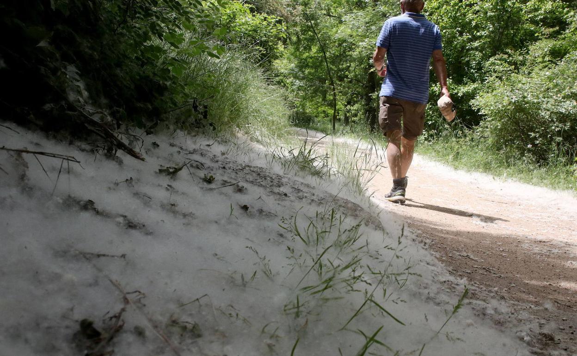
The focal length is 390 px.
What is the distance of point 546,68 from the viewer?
27.5 feet

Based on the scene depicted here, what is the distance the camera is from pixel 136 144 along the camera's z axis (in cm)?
240

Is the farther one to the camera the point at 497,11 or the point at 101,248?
the point at 497,11

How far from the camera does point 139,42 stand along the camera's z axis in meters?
2.70

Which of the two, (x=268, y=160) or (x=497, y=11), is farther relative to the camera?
(x=497, y=11)

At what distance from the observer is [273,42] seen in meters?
13.5

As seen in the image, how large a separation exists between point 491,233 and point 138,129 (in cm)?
305

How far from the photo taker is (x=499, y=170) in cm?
737

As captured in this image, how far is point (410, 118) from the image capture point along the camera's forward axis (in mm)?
4176

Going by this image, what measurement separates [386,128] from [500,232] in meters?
1.48

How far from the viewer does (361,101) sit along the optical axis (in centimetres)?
1797

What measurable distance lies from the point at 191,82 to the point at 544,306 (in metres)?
3.22

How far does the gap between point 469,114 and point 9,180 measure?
40.9ft

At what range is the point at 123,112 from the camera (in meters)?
2.20

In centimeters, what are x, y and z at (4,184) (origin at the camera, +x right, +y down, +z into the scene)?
(-99, 2, 136)

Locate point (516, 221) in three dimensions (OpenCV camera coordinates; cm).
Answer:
(240, 46, 410)

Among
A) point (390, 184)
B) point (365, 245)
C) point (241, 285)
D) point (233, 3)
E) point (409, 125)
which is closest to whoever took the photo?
point (241, 285)

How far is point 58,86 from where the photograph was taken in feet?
5.87

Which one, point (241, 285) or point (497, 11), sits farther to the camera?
point (497, 11)

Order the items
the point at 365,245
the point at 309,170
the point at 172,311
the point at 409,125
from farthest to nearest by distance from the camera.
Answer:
the point at 409,125 > the point at 309,170 > the point at 365,245 > the point at 172,311

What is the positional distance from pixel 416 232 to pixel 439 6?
38.2ft

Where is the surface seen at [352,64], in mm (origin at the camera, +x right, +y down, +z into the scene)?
(2768, -4921, 16953)

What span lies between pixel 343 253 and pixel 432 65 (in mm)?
12058
